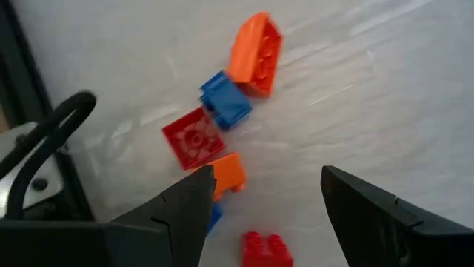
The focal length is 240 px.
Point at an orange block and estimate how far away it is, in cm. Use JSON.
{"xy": [259, 38], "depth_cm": 14.9}
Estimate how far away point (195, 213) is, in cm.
8.0
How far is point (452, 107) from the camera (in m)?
0.187
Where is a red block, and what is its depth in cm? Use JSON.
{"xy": [191, 133], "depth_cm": 15.8}
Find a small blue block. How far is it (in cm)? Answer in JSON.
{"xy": [218, 213], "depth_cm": 15.9}
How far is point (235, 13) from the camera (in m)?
0.183
